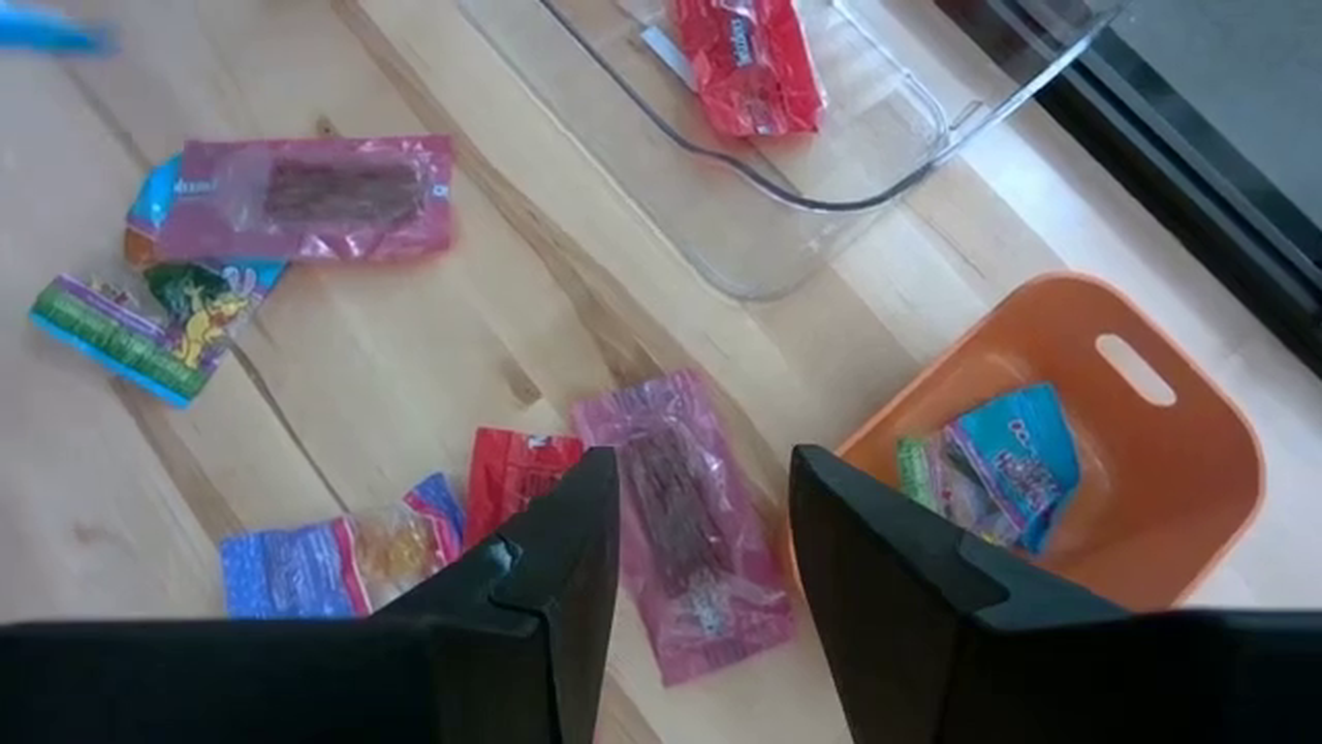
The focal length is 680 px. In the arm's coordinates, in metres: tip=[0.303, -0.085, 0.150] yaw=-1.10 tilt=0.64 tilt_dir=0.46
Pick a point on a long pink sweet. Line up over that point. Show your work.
Long pink sweet: pixel (682, 519)
Spot straight below the gripper: (683, 531)
Error right in the picture ≈ -0.001 m
Error up in the picture ≈ 0.004 m
Picture right, in the arm's axes = (cos(yaw), sin(yaw)) = (cos(-1.10), sin(-1.10)) = (0.454, -0.891)
Picture up, in the arm's axes = (-sin(yaw), cos(yaw)) = (0.891, 0.454)
Move = error right × picture right + error up × picture up = -0.001 × (0.454, -0.891) + 0.004 × (0.891, 0.454) = (0.003, 0.003) m
Goal = tip + move = (0.303, -0.085) + (0.003, 0.003) = (0.306, -0.082) m
Length of the move = √(0.003² + 0.003²) = 0.004 m
Already lined up (within 0.02 m)? 0.004 < 0.02, so yes
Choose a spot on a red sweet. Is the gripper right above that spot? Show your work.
Red sweet: pixel (748, 60)
Spot straight below the gripper: (683, 531)
Error right in the picture ≈ 0.030 m
Error up in the picture ≈ 0.206 m
Picture right, in the arm's axes = (cos(yaw), sin(yaw)) = (cos(-1.10), sin(-1.10)) = (0.454, -0.891)
Picture up, in the arm's axes = (-sin(yaw), cos(yaw)) = (0.891, 0.454)
Move = error right × picture right + error up × picture up = 0.030 × (0.454, -0.891) + 0.206 × (0.891, 0.454) = (0.197, 0.067) m
Goal = tip + move = (0.303, -0.085) + (0.197, 0.067) = (0.500, -0.018) m
Length of the move = √(0.197² + 0.067²) = 0.208 m
Lined up (within 0.02 m)? 0.208 ≥ 0.02, so no
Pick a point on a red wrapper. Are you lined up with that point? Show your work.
Red wrapper: pixel (507, 480)
Spot straight below the gripper: (683, 531)
Error right in the picture ≈ -0.068 m
Error up in the picture ≈ 0.018 m
Picture right, in the arm's axes = (cos(yaw), sin(yaw)) = (cos(-1.10), sin(-1.10)) = (0.454, -0.891)
Picture up, in the arm's axes = (-sin(yaw), cos(yaw)) = (0.891, 0.454)
Move = error right × picture right + error up × picture up = -0.068 × (0.454, -0.891) + 0.018 × (0.891, 0.454) = (-0.015, 0.069) m
Goal = tip + move = (0.303, -0.085) + (-0.015, 0.069) = (0.288, -0.016) m
Length of the move = √((-0.015)² + 0.069²) = 0.071 m
Lined up (within 0.02 m)? 0.071 ≥ 0.02, so no
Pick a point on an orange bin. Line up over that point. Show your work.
Orange bin: pixel (1157, 393)
Spot straight below the gripper: (683, 531)
Error right in the picture ≈ 0.176 m
Error up in the picture ≈ 0.048 m
Picture right, in the arm's axes = (cos(yaw), sin(yaw)) = (cos(-1.10), sin(-1.10)) = (0.454, -0.891)
Picture up, in the arm's axes = (-sin(yaw), cos(yaw)) = (0.891, 0.454)
Move = error right × picture right + error up × picture up = 0.176 × (0.454, -0.891) + 0.048 × (0.891, 0.454) = (0.123, -0.135) m
Goal = tip + move = (0.303, -0.085) + (0.123, -0.135) = (0.426, -0.220) m
Length of the move = √(0.123² + (-0.135)²) = 0.183 m
Already lined up (within 0.02 m)? 0.183 ≥ 0.02, so no
